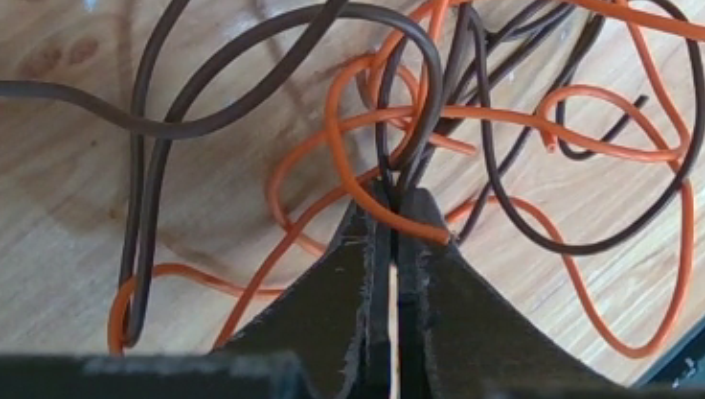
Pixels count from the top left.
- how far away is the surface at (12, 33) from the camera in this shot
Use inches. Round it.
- roughly 4in
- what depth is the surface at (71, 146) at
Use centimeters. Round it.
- roughly 11cm
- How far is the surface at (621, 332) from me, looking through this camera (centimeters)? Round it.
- roughly 29cm
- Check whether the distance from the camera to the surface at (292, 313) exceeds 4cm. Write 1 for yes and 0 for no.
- 1
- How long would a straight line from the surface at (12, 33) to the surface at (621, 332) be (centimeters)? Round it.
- roughly 24cm
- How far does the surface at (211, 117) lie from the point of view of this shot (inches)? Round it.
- roughly 4in
